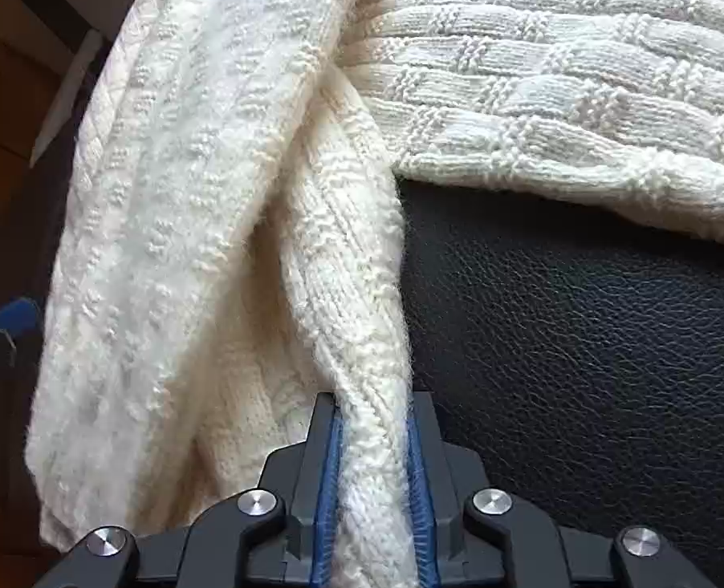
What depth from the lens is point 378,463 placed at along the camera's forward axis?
0.351ft

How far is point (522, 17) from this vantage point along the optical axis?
16.0cm

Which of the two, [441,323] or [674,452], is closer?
[674,452]

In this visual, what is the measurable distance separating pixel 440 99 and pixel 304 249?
0.257ft

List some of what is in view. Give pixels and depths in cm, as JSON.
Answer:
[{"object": "sweater", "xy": [238, 163], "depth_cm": 15.0}]

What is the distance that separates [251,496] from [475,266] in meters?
0.105

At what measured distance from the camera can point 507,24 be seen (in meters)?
0.162

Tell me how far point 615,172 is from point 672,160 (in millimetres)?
18

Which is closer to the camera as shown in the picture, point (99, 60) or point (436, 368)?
point (436, 368)

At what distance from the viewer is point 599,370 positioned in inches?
4.89

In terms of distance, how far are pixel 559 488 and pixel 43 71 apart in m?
1.940

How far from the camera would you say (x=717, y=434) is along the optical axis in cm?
9.9

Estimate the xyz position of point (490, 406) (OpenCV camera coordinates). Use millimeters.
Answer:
(37, 33, 140)

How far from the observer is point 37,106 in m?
1.350

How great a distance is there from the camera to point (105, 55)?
3.370ft

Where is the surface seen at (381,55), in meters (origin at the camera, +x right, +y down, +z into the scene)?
(0.008, -0.100, 0.191)

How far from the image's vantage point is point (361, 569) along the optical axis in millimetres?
97

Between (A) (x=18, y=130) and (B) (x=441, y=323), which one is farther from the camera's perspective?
(A) (x=18, y=130)
